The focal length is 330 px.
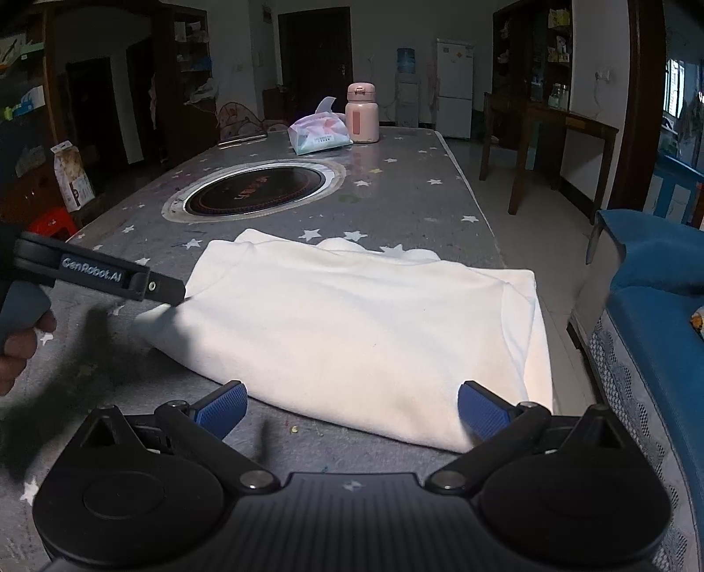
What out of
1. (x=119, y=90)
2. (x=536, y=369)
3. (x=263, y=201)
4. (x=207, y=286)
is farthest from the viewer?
(x=119, y=90)

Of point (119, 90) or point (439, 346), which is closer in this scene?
point (439, 346)

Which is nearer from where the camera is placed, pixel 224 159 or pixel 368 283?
pixel 368 283

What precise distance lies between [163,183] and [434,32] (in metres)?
4.60

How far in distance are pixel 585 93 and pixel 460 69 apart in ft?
7.11

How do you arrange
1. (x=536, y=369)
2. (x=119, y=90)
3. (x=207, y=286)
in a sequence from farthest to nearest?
(x=119, y=90), (x=207, y=286), (x=536, y=369)

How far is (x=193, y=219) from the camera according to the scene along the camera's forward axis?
1.360 feet

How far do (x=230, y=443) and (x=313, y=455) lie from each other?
1.86 inches

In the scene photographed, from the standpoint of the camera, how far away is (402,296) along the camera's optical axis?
0.735ft

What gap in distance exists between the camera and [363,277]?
0.24m

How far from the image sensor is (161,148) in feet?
10.65

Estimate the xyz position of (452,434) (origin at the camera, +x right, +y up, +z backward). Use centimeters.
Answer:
(4.9, -6.4, -14.6)

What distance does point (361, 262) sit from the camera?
25.5 centimetres

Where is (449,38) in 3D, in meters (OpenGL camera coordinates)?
(1.329, 3.630, -3.221)

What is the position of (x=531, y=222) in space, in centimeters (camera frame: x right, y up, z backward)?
(119.5, 54.4, -188.9)

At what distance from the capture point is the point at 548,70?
2.15 m

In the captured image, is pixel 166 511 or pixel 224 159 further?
pixel 224 159

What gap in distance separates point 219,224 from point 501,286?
1.100 feet

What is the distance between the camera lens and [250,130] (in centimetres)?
341.5

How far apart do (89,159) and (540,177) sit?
5356 mm

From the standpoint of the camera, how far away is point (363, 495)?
0.170ft

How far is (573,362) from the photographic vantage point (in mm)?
979

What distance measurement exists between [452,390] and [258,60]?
4602mm
